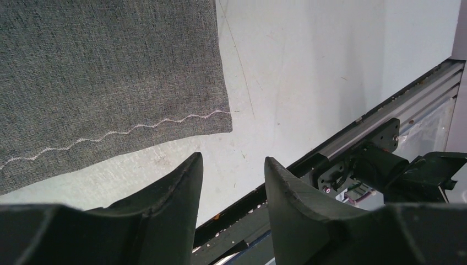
Which way should the end effector shift to line up with the cloth at pixel (112, 85), left or right? Answer: left
Forward gap along the gripper's axis between gripper tips and the cloth at pixel (112, 85) in centimeters? Round it. Answer: 7
